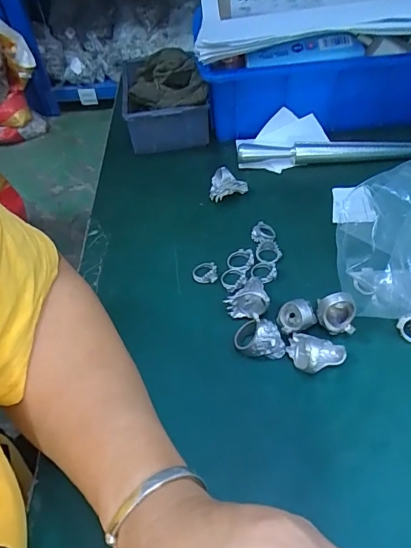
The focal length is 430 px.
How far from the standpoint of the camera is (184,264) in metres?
0.38

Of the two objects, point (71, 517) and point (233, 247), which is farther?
point (233, 247)

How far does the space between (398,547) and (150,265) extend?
0.882 feet

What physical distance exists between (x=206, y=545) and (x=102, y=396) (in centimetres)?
10.0

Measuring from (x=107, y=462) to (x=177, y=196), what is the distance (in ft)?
0.97

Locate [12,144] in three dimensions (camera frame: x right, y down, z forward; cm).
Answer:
(-101.4, -67.8, 224.1)

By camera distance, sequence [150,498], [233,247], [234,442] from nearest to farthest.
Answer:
[150,498]
[234,442]
[233,247]

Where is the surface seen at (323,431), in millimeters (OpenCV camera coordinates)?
(77, 102, 278)

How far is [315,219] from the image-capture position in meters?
0.41

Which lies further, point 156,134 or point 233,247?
point 156,134

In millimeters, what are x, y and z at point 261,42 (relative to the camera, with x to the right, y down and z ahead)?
(55, -225, 416)

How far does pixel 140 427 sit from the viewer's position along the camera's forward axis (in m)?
0.23

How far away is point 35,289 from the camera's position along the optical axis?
0.794ft

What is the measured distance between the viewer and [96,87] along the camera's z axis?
2384mm

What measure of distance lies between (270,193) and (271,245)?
0.08 m

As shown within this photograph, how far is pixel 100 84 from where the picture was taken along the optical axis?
2386mm

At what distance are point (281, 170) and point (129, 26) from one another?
212.9 centimetres

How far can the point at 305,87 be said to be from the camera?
44.8 cm

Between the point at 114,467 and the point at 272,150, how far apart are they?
13.96 inches

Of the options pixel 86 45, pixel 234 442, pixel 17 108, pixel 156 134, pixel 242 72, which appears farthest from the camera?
pixel 86 45

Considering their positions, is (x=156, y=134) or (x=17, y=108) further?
(x=17, y=108)

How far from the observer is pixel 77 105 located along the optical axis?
7.966 ft

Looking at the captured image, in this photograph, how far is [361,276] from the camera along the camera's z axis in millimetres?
334
